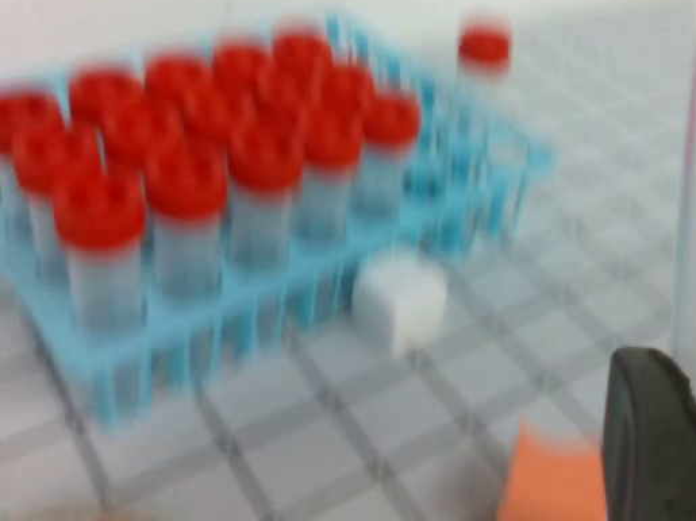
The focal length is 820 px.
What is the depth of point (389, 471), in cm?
35.9
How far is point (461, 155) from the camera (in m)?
0.47
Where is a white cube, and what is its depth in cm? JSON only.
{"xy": [400, 288], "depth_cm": 40.4}
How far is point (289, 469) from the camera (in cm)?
35.0
